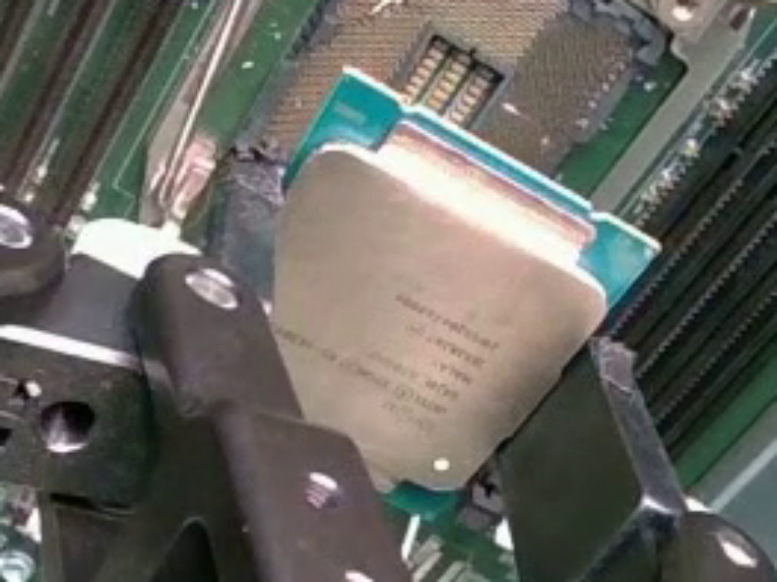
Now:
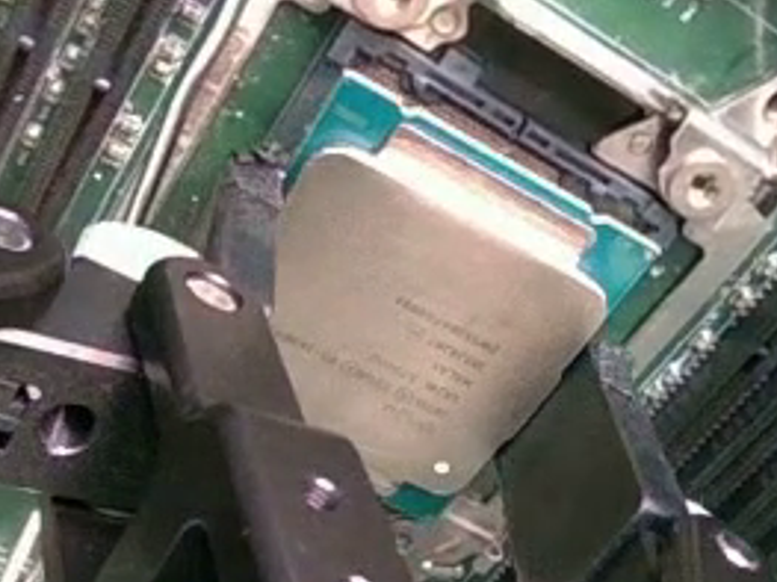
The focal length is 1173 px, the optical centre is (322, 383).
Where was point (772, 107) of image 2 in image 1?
out of view
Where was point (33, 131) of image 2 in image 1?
out of view
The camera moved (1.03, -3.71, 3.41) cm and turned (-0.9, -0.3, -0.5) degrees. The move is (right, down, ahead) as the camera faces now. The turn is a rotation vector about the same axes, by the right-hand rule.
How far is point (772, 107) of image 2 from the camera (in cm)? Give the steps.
Match in image 1: out of view, so can't triangulate
Estimated depth ≈ 14.8 cm
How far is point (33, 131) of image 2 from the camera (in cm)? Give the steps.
Match in image 1: out of view, so can't triangulate
Estimated depth ≈ 14.8 cm
